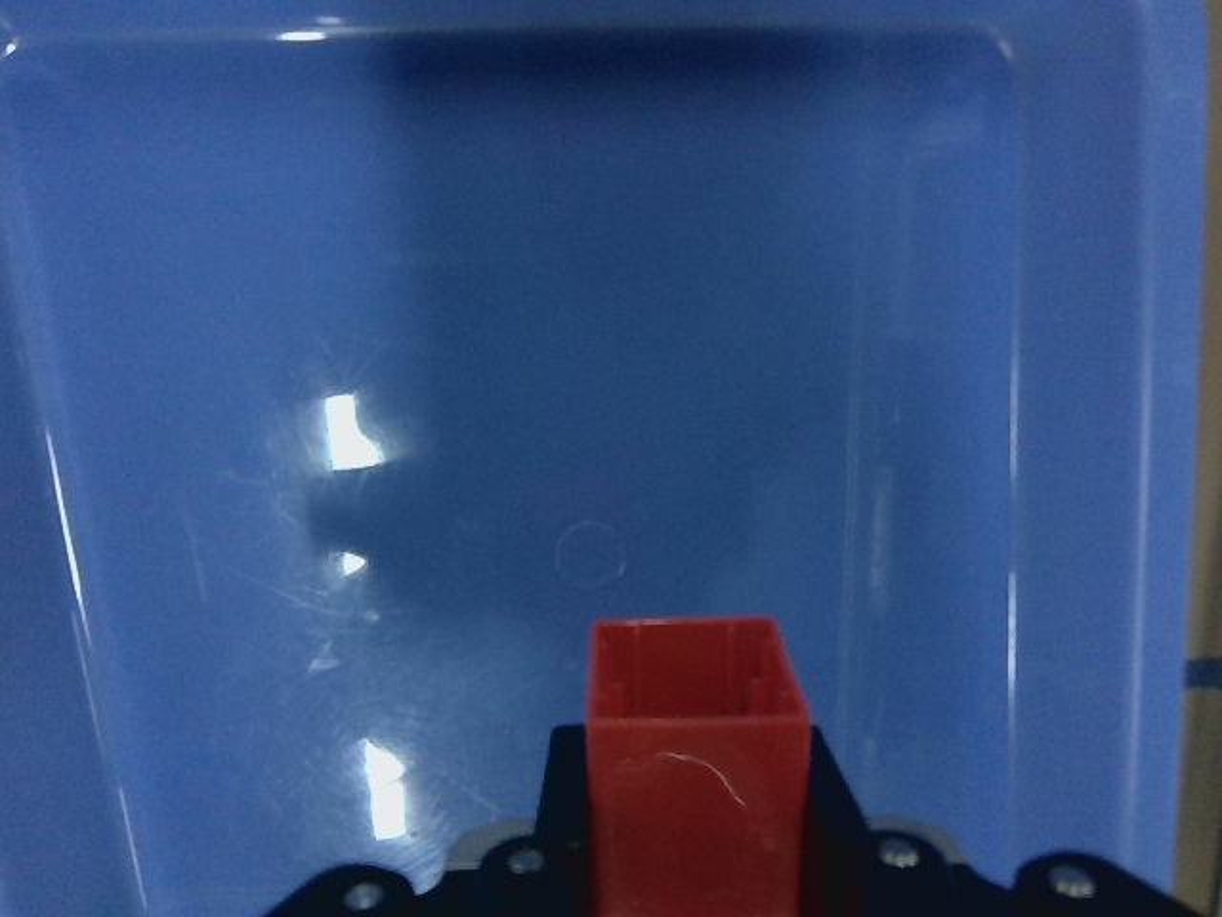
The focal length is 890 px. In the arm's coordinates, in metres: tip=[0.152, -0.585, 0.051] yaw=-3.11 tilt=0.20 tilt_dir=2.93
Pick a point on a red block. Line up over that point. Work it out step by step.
Red block: at (697, 725)
Spot straight below the gripper: (628, 671)
Error right in the picture ≈ -0.008 m (as if seen from straight overhead; perspective puts the point's pixel right of the landing spot)
Error up in the picture ≈ 0.030 m (as if seen from straight overhead; perspective puts the point's pixel below the landing spot)
Picture right, in the arm's axes = (cos(yaw), sin(yaw)) = (cos(-3.11), sin(-3.11)) = (-1.000, -0.032)
Picture up, in the arm's axes = (-sin(yaw), cos(yaw)) = (0.032, -1.000)
Move = error right × picture right + error up × picture up = -0.008 × (-1.000, -0.032) + 0.030 × (0.032, -1.000) = (0.009, -0.030) m
New position = tip + move = (0.152, -0.585) + (0.009, -0.030) = (0.161, -0.615) m
Distance to move = √(0.009² + (-0.030)²) = 0.031 m
Already lined up (within 0.02 m)? 0.031 ≥ 0.02, so no
